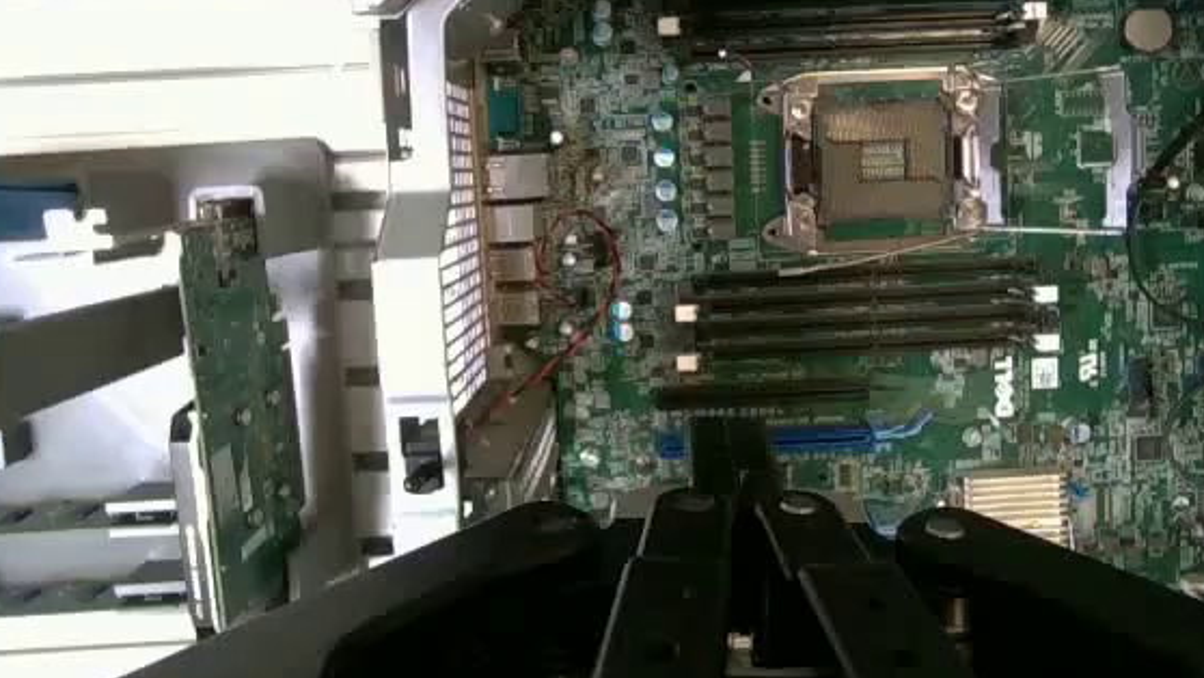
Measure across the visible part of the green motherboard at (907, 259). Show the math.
Physical span ≈ 25.4 cm
Endpoints: (535, 262), (1124, 258)
Span in the image = √((1124 − 535)² + (262 − 258)²) = 589 px
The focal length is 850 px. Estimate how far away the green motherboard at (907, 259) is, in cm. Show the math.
Depth = focal length × physical span ÷ span in the image = 850 × 25.4 ÷ 589 = 36.7 cm
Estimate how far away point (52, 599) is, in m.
0.368
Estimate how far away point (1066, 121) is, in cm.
36.3
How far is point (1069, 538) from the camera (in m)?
0.370
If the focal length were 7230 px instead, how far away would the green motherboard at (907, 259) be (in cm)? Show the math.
Depth = focal length × physical span ÷ span in the image = 7230 × 25.4 ÷ 589 = 311.8 cm
